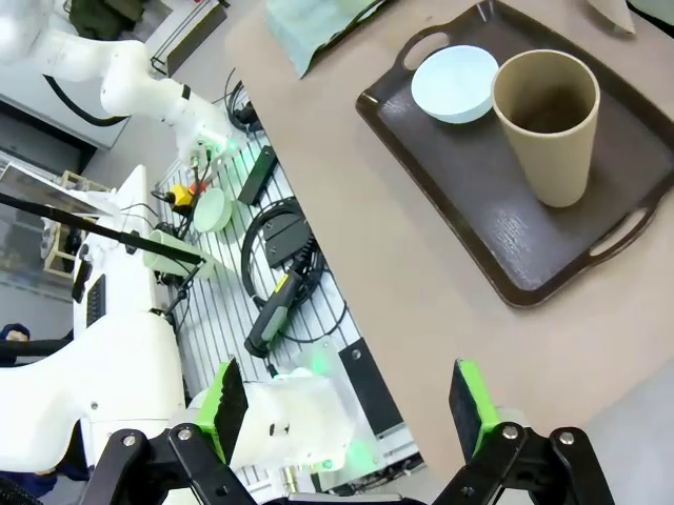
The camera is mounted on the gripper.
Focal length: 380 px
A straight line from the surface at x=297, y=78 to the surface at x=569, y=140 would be 57.4 cm long.
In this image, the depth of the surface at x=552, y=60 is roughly 24.8 cm.
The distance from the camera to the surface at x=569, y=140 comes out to 22.9 cm.
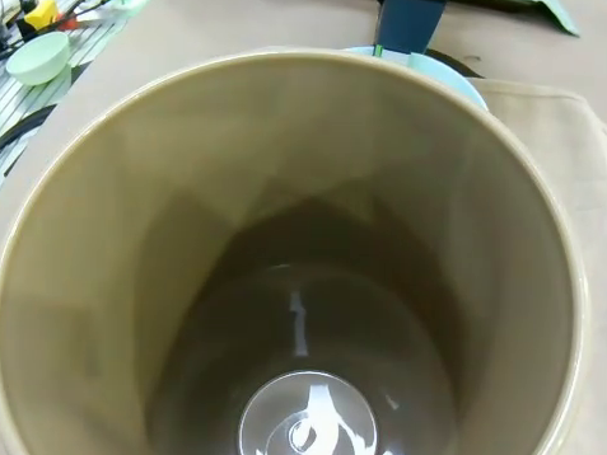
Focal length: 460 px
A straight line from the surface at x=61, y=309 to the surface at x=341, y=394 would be 9.7 cm long.
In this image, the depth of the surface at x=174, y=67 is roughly 38.2 cm.
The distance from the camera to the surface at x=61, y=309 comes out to 9.2 cm.
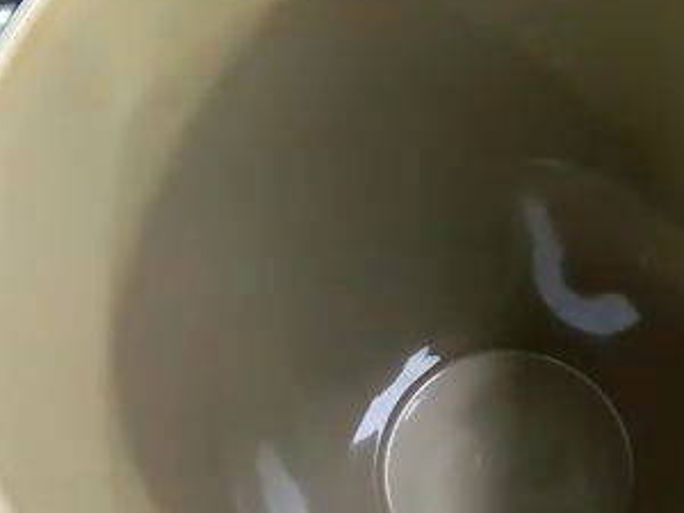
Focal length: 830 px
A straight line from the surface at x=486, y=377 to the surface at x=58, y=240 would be 9.5 cm long.
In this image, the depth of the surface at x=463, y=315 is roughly 16.3 cm.
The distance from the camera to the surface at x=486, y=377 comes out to 16.6 cm.
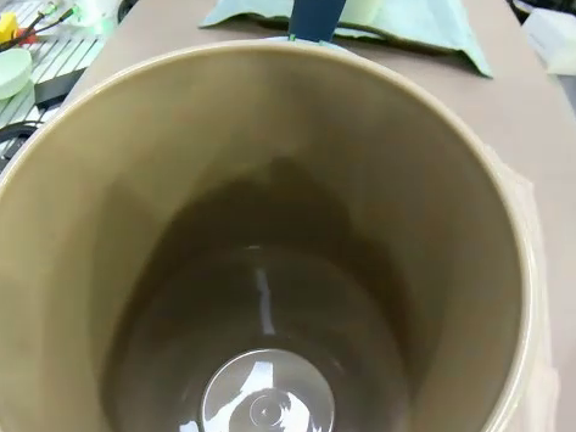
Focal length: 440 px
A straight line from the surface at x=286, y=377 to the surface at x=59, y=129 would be 10.9 cm long.
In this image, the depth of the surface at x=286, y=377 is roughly 14.8 cm.
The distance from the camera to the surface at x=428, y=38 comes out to 50.3 cm.
